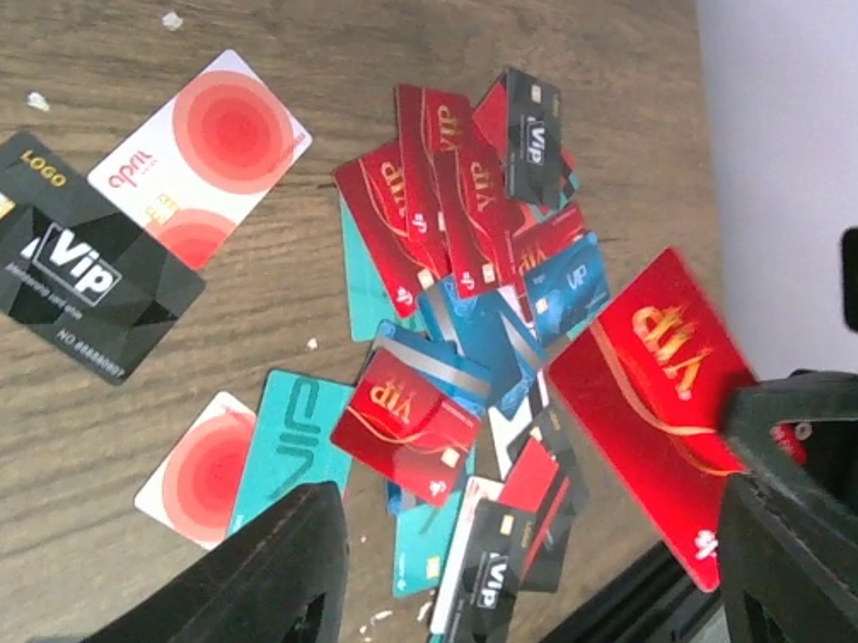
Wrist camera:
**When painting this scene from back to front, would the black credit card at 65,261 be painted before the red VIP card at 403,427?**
no

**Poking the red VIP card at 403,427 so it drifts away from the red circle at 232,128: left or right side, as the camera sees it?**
left

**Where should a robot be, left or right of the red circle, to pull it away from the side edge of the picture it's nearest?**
right

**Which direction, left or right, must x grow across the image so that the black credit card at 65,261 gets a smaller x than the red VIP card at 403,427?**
right

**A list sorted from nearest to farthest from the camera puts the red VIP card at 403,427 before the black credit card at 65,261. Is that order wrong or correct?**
wrong

